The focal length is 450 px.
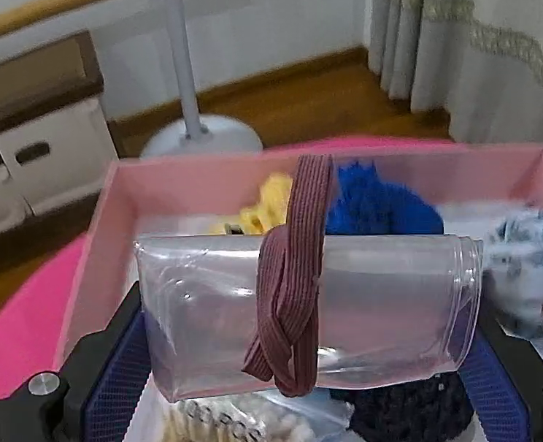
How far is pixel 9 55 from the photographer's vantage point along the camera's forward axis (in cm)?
122.6

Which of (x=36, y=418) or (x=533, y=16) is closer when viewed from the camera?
(x=36, y=418)

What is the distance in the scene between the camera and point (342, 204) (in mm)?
258

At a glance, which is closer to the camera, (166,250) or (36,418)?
(36,418)

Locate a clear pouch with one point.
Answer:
(361, 305)

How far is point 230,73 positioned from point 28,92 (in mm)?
846

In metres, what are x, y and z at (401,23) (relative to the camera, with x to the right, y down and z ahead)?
(0.428, -0.652, 1.392)

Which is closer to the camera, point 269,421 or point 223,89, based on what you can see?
point 269,421

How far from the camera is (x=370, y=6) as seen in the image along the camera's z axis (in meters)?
1.728

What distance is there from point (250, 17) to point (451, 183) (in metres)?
1.464

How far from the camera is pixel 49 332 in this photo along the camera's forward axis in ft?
0.929

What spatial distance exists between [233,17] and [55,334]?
4.920ft

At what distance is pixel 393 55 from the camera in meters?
1.540

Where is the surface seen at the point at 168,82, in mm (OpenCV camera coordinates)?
(-380, -491, 1596)

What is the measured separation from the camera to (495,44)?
1.127 metres

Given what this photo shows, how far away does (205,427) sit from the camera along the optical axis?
0.201 metres

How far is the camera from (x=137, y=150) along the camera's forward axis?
1.573 meters

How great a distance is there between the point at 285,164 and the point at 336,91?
152.0 centimetres
